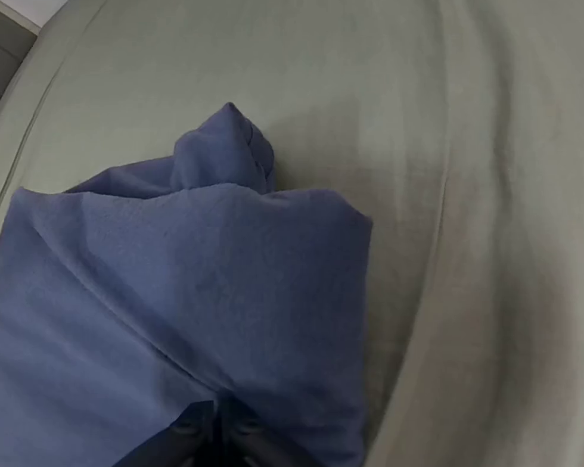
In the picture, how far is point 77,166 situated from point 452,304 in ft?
0.89

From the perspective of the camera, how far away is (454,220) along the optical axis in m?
0.11

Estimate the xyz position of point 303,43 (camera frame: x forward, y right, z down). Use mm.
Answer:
(170, 11, -104)

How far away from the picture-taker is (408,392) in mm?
95

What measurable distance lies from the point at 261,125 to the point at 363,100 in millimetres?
49

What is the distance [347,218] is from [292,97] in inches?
3.19

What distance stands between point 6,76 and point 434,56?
3.868 ft

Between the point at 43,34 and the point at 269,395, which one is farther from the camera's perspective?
the point at 43,34

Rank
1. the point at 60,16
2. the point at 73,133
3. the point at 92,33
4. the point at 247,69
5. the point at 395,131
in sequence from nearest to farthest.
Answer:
1. the point at 395,131
2. the point at 247,69
3. the point at 73,133
4. the point at 92,33
5. the point at 60,16

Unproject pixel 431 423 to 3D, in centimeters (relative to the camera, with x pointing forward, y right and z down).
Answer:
(8.9, 4.6, 5.5)

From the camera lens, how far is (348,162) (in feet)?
0.43

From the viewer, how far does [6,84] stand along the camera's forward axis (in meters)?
0.73

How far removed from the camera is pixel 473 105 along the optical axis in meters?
0.12

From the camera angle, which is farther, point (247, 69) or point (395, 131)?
point (247, 69)

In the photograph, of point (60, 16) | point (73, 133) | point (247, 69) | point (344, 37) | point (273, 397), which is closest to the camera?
point (273, 397)

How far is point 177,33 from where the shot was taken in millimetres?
240

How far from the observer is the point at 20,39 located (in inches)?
30.16

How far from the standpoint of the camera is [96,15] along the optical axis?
1.383 ft

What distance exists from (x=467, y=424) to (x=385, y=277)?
54 millimetres

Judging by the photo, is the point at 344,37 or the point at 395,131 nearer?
the point at 395,131

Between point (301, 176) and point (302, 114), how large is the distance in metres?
0.03

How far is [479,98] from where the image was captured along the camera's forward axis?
11.9 cm

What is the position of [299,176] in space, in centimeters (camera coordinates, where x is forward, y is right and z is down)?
(13.9, 0.3, -2.3)
